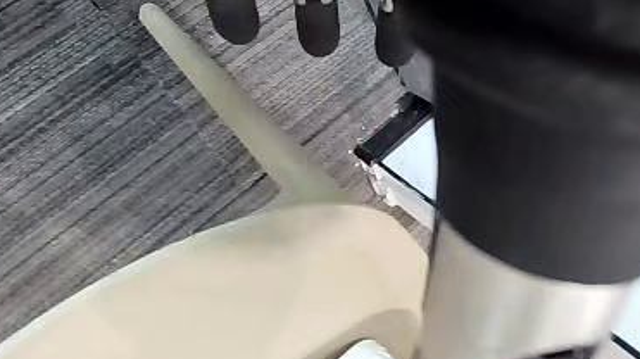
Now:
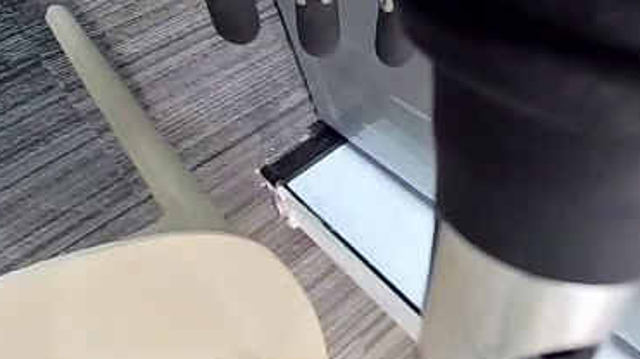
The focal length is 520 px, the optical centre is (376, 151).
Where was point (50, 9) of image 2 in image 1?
[142, 8]
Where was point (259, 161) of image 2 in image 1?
[352, 141]
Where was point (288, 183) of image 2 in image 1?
[383, 161]
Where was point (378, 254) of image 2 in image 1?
hidden
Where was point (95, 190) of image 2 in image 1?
[202, 184]
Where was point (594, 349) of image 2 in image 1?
on the gripper
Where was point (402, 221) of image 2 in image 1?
hidden
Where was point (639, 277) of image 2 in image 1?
on the gripper
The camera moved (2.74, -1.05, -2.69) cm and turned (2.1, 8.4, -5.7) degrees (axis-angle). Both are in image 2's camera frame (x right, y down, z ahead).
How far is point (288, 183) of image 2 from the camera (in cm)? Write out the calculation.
Same point in image 1: (383, 161)
Lens distortion: small
With the camera's turn undone = (383, 161) rotated by (-2.1, -8.4, 5.7) degrees = (304, 177)
Parallax in x = 304 - 288 = 16 px
Pixels from centre = 304 - 376 = -72 px
Depth = (focal length × move right - pixels from centre × move ahead) / parallax = (520 × 2.74 - (-72) × (-2.69)) / 16 = (1424.8 - 193.68) / 16 = 1231.12 / 16 = 76.9 cm
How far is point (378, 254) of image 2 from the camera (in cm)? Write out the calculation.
Same point in image 1: hidden, so can't triangulate
Depth by eye ≈ 65.0 cm
